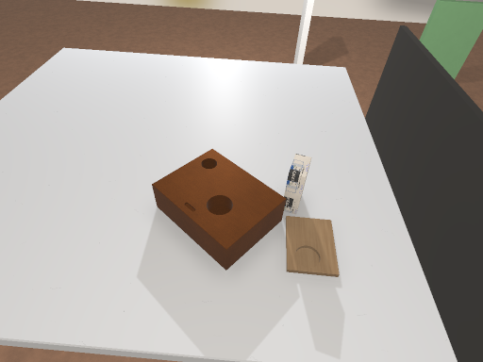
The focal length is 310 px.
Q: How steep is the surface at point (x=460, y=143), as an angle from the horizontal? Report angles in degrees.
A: 90°
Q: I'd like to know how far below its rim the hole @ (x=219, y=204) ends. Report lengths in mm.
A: 29 millimeters
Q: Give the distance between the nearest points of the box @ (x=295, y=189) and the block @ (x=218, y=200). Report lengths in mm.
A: 19 millimeters
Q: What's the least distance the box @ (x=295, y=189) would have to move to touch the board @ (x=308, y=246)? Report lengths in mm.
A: 11 millimeters
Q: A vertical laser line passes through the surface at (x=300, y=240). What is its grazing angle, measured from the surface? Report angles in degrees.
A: 89°
